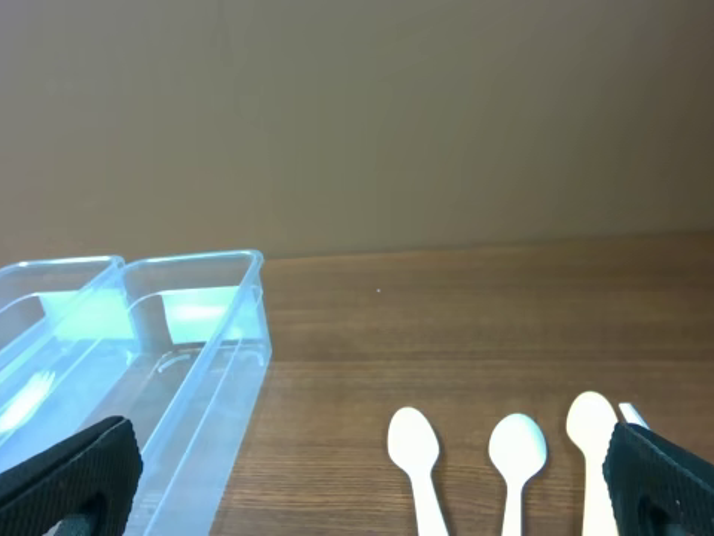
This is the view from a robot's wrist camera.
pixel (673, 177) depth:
55.1 centimetres.
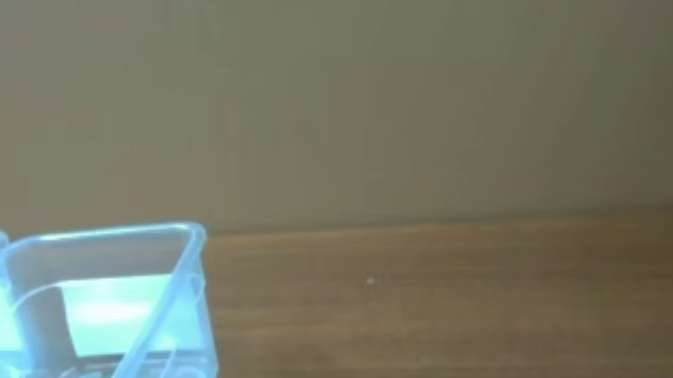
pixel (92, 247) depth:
43.2 centimetres.
